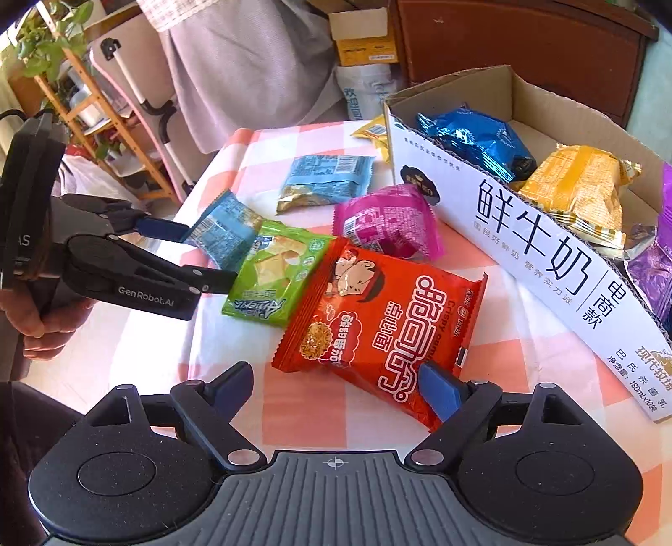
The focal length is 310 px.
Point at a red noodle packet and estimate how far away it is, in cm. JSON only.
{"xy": [378, 324], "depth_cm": 16.4}
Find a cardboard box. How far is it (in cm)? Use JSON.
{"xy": [546, 261], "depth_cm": 15.0}
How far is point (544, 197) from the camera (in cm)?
14.9
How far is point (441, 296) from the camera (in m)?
0.165
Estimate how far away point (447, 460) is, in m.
0.056
